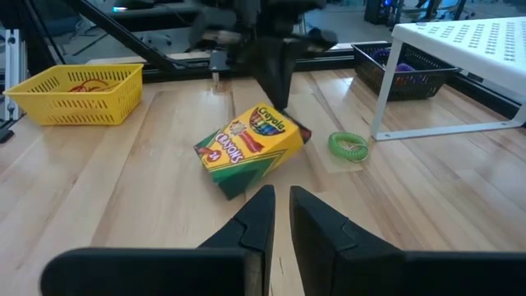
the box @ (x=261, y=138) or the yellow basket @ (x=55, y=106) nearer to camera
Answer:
the box
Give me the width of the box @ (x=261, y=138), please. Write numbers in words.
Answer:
ten centimetres
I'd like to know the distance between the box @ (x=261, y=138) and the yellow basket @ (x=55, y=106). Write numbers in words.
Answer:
thirty centimetres
